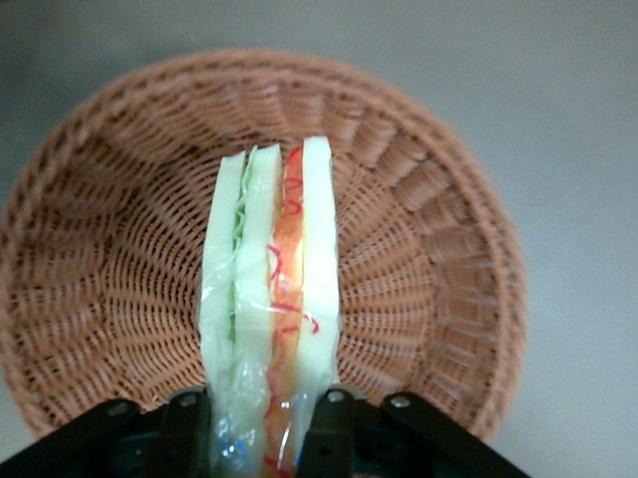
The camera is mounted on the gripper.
Q: Quick one: depth of the sandwich @ (274, 288)? Tell me briefly.
A: Maybe 12.7cm.
Q: Find the depth of the basket @ (428, 250). Tell me briefly.
A: 23.7cm, roughly.
Q: Between the surface at (246, 389) and the surface at (589, 248), which is at greater depth? Tell me briefly.
A: Farther: the surface at (589, 248)
Q: Quick one: depth of the surface at (480, 115)? Tell me briefly.
A: Maybe 24.0cm.
Q: Work out how far the surface at (315, 345) is from the camera's viewpoint. Answer in a sentence.
A: I'd estimate 12.5cm.
Q: Please tell me the depth of the surface at (513, 195) as seen from the camera. Tell me briefly.
A: Somewhere near 24.9cm.
